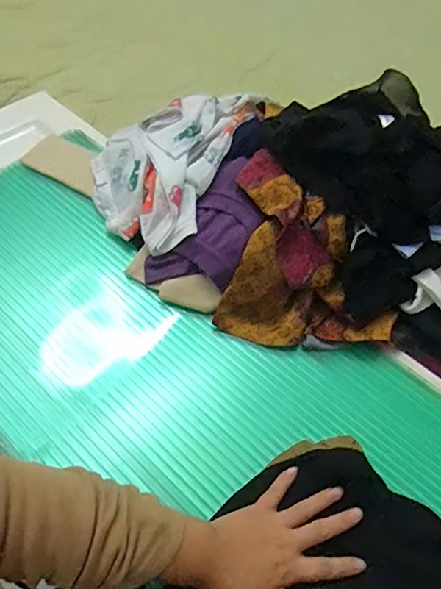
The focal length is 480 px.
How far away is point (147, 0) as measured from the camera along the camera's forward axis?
3.753 feet

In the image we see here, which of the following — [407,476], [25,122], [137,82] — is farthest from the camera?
[137,82]

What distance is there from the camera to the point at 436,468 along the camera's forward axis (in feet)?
1.897

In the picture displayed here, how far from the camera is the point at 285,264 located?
61.0 cm

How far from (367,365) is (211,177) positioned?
0.320 metres

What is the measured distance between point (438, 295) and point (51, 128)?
2.299 ft

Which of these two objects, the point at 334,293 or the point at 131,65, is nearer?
the point at 334,293

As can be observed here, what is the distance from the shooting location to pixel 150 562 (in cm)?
37.0

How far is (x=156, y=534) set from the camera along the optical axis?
14.94 inches

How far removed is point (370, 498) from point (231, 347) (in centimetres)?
24.9

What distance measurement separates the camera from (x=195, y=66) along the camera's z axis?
3.556ft

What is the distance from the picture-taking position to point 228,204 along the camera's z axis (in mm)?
645

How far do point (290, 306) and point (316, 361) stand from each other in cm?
7.9

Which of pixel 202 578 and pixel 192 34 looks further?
pixel 192 34

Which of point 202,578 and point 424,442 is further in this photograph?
point 424,442

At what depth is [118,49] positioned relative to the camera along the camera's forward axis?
1.091 meters

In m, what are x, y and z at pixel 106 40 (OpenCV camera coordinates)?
(-0.253, -0.557, 1.090)

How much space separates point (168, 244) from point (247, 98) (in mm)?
252

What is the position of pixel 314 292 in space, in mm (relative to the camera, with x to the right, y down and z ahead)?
(119, -2, 614)

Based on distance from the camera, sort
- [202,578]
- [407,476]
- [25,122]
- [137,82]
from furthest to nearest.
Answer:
1. [137,82]
2. [25,122]
3. [407,476]
4. [202,578]

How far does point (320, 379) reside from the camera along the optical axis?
2.044 ft

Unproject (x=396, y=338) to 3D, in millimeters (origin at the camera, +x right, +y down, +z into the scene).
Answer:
(224, 57, 623)

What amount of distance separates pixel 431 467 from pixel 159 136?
1.880 feet
